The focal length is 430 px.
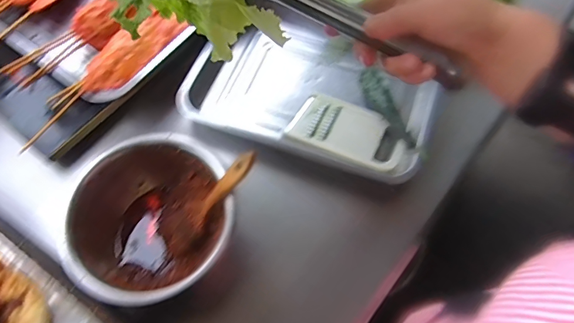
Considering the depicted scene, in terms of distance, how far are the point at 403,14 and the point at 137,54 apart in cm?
40.0

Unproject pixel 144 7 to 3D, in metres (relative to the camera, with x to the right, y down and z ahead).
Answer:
(-0.129, -0.139, 0.385)

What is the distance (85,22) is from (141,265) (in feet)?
1.190

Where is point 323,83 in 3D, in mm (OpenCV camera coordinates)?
(57, -122, 661)

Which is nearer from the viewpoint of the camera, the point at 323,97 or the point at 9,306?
the point at 9,306

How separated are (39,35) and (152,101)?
0.214 meters

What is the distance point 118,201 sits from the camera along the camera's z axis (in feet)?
1.694

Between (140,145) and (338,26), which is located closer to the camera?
(338,26)

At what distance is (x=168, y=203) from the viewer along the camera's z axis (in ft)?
1.867

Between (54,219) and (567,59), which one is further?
(54,219)

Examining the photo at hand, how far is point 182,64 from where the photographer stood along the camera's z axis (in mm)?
680

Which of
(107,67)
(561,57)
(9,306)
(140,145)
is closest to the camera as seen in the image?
(561,57)

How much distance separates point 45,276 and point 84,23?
1.282 feet

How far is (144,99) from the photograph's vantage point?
2.170ft

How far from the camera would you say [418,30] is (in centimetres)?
34.8

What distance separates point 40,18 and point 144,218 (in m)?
0.380

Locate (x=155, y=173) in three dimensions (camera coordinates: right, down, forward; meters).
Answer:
(-0.165, 0.015, 0.536)

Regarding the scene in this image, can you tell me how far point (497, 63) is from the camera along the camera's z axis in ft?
1.116

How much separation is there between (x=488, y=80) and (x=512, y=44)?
0.106 feet

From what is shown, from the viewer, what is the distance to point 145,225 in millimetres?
559

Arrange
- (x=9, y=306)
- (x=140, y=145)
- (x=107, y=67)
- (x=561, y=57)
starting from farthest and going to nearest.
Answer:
(x=107, y=67)
(x=140, y=145)
(x=9, y=306)
(x=561, y=57)

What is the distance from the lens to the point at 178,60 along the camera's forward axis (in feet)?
2.227

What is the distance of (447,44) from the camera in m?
0.350
